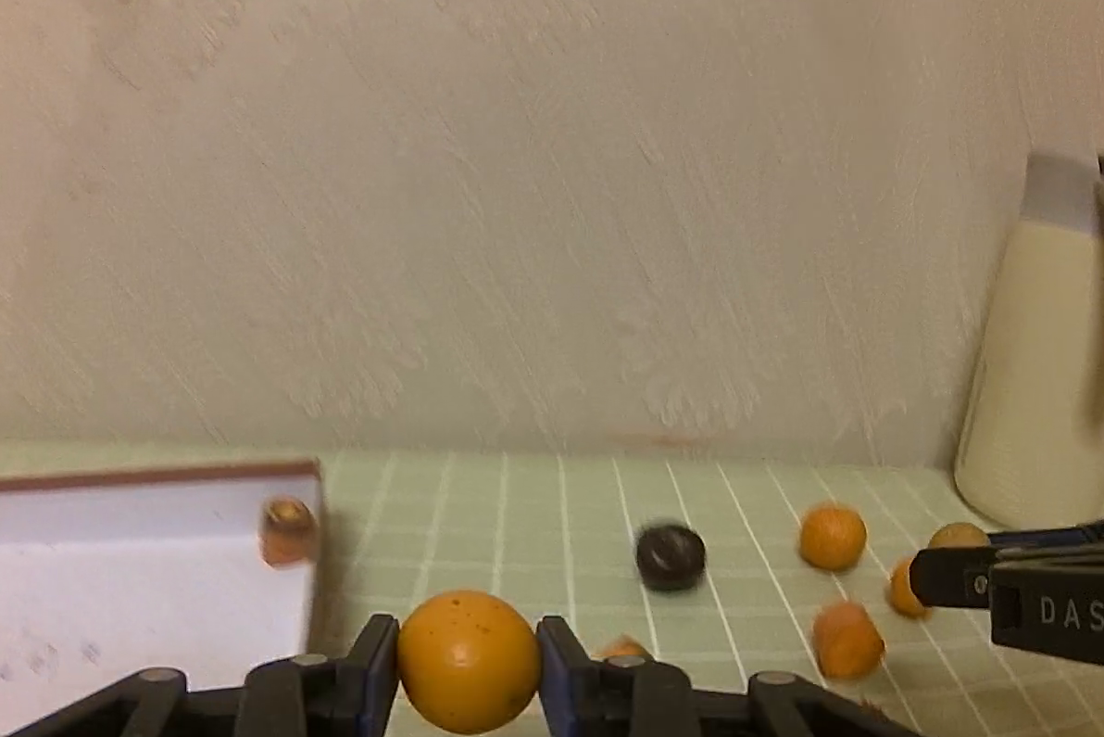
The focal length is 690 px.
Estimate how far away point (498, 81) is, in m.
0.415
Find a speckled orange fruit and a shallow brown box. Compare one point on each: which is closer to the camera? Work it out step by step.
Speckled orange fruit: at (470, 665), depth: about 13.7 cm
Shallow brown box: at (118, 479), depth: about 36.8 cm
Compare the depths: 13.7 < 36.8
Closer: speckled orange fruit
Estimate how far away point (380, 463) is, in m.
0.481
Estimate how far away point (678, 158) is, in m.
0.428
